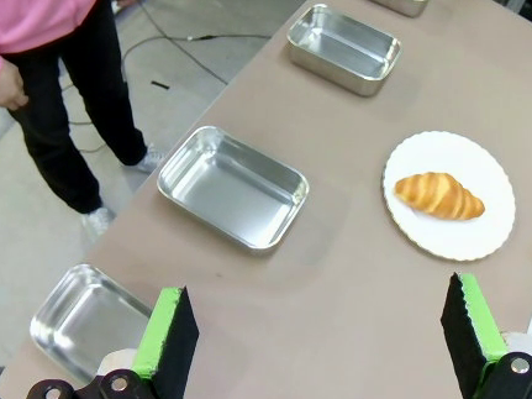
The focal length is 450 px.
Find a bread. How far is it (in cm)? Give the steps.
Position in the image: (435, 193)
Endpoints: (440, 173), (440, 218)
Apparent size = 218 − 173 = 45 px
True size ≈ 6.6 cm
Depth = focal length × true size / apparent size = 450 × 6.6 / 45 = 66.0 cm
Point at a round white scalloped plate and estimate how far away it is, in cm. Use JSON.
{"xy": [453, 155], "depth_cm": 69.9}
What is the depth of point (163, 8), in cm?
207.5
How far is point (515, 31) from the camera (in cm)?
91.1
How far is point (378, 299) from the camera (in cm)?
58.1
